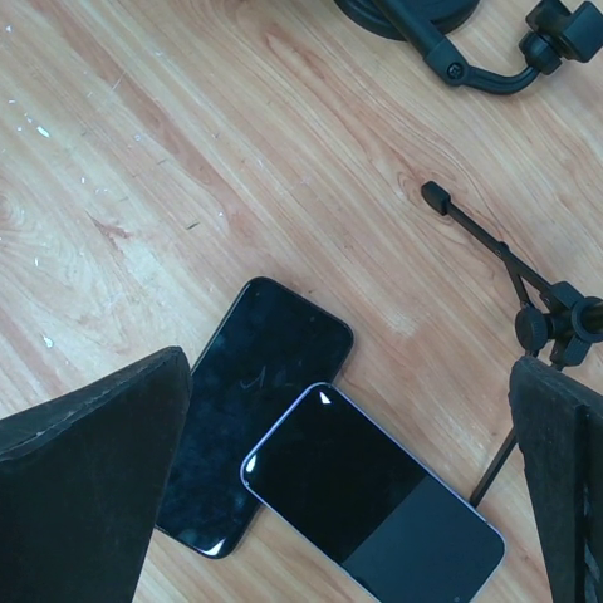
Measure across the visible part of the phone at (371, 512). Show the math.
Real size ≈ 6.9 cm
Endpoints: (332, 558), (417, 461)
Size in pixels = √((417 - 332)² + (558 - 461)²) = 129 px
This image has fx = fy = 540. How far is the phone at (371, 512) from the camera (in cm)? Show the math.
Distance from the camera = focal length × real size / size in pixels = 540 × 6.9 / 129 = 28.9 cm
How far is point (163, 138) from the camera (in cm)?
32.7
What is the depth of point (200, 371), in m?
0.300
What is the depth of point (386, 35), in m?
0.353
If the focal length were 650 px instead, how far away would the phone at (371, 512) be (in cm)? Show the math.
Distance from the camera = focal length × real size / size in pixels = 650 × 6.9 / 129 = 34.8 cm
